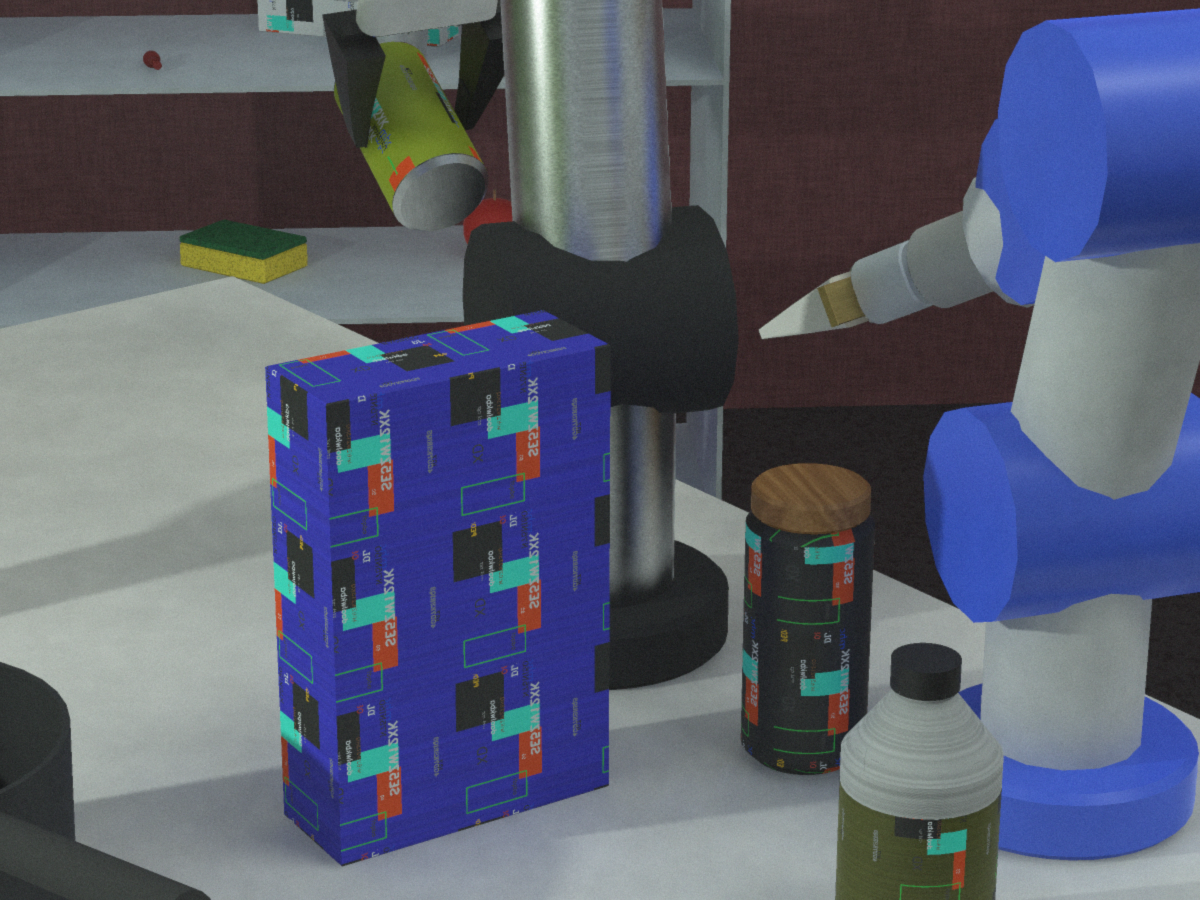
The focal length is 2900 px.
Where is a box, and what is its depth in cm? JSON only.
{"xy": [441, 580], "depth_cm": 133.4}
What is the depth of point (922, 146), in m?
3.62
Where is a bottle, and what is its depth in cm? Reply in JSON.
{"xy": [919, 789], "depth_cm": 121.6}
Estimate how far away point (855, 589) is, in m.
1.41
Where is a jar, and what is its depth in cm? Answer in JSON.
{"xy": [806, 615], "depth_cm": 140.3}
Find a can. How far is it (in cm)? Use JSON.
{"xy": [420, 145], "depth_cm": 185.0}
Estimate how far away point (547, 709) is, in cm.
139.2
